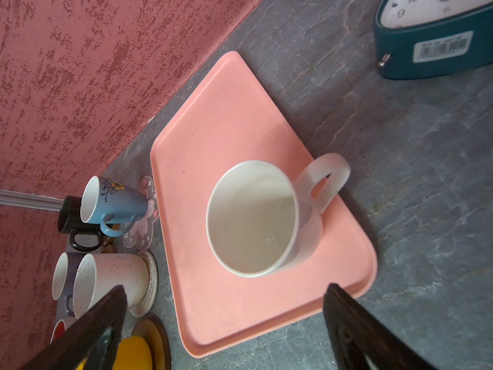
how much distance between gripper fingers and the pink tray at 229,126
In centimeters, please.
27.7 cm
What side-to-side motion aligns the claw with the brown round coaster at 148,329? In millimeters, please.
left by 117 mm
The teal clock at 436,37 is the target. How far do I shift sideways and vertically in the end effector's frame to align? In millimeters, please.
right by 159 mm; up by 106 mm
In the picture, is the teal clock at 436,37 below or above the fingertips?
above
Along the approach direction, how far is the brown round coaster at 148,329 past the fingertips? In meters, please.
0.140 m
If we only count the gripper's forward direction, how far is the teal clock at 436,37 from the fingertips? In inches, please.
4.6 in
